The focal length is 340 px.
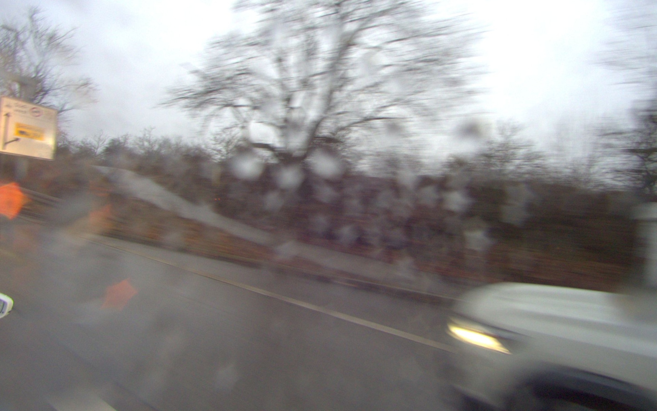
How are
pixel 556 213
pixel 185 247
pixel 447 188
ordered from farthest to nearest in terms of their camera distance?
pixel 447 188 → pixel 556 213 → pixel 185 247

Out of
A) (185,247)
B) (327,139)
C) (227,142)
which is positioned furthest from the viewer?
(227,142)

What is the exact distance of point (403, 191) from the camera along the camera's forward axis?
12.8 meters

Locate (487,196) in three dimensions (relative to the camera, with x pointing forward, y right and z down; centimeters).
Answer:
(1210, 563, -65)

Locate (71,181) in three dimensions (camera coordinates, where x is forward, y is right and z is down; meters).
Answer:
(15.72, -12.05, -1.50)

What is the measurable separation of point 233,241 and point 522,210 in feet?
30.5

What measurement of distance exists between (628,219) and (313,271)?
417 inches

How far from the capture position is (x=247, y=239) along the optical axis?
1066 cm

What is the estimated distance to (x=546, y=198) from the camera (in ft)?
37.9

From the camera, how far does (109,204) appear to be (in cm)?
1277

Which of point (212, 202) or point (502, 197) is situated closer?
point (502, 197)

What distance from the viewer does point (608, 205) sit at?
37.1 ft

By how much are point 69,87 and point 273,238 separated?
20685 mm

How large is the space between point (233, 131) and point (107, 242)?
442 inches

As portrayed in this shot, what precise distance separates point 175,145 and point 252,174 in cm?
1904

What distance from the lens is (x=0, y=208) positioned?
1365 cm

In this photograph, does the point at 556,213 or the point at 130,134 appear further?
the point at 130,134

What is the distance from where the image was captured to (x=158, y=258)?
25.9 ft

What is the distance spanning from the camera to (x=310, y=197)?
15.1 meters

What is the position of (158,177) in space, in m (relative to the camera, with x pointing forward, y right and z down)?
(21.88, -11.11, -2.32)

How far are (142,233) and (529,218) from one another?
1266 centimetres

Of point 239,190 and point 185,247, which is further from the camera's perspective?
point 239,190

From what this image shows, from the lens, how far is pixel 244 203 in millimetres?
14898
